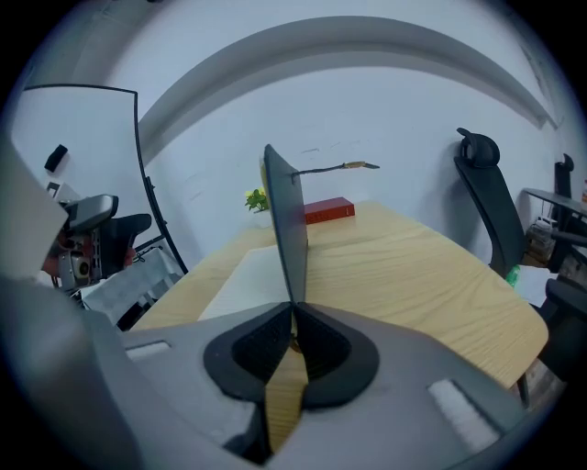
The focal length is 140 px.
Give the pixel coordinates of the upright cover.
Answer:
(287, 229)

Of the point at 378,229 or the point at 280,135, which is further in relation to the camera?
the point at 280,135

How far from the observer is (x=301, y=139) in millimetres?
476

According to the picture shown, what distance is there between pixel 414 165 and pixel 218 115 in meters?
0.88

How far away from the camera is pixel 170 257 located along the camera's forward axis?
2.606 feet

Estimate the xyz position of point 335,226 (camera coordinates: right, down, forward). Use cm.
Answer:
(11.1, -2.2, 35.9)

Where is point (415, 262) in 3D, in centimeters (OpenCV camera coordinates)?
(17.4, 3.9, 16.0)

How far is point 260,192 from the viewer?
469 mm

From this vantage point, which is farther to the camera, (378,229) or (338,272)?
(378,229)

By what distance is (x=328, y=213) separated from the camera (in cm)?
40.7

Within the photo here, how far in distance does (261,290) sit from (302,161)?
0.50m

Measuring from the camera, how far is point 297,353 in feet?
0.36

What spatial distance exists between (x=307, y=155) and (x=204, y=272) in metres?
0.53

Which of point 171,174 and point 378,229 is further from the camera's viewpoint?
point 171,174

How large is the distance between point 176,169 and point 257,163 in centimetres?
51.0

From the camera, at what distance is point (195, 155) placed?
55.6cm

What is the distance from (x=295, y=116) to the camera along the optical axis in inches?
17.45

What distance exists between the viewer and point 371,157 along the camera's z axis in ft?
1.50
